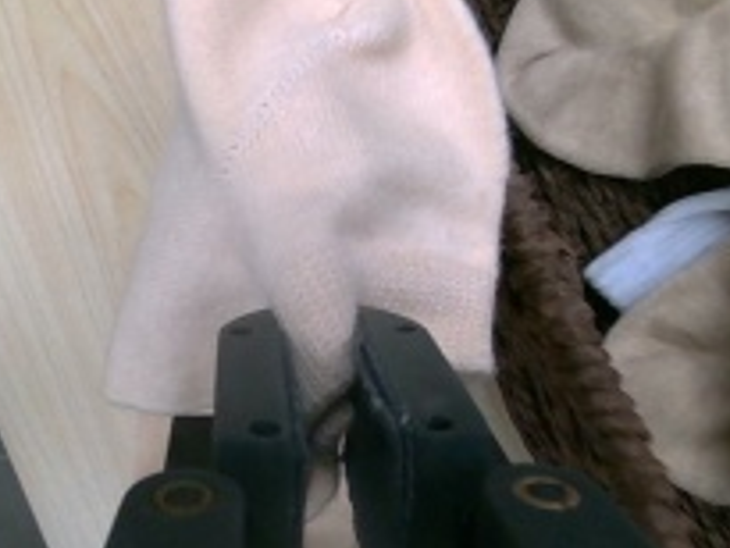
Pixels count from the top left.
(1) Range to the pink sock seen at column 332, row 129 (centimeters)?
Solution: 12.8 cm
(2) Range to point column 592, row 87 (centimeters)?
Solution: 22.8 cm
(3) Range to point column 236, row 361 (centimeters)?
Solution: 9.6 cm
(4) Range to point column 436, row 311 (centimeters)?
Solution: 13.5 cm
(5) Range to point column 671, row 318 (centimeters)?
Solution: 21.2 cm
(6) Range to point column 464, row 233 (centimeters)?
Solution: 13.4 cm
(7) Tell me the distance between the camera and point column 308, row 371. I need it in centimeters.
Solution: 11.4 cm
